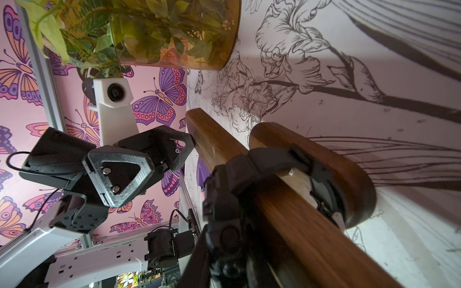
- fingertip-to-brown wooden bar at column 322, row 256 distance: 5.2 centimetres.
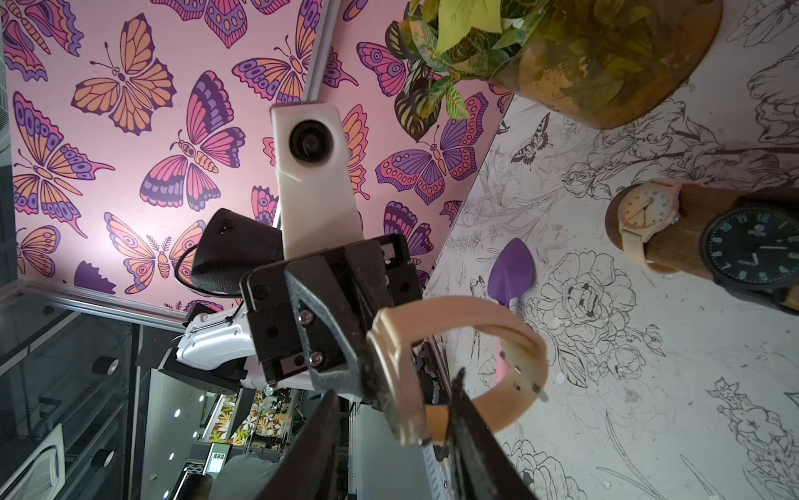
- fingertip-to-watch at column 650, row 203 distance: 20.9 centimetres.
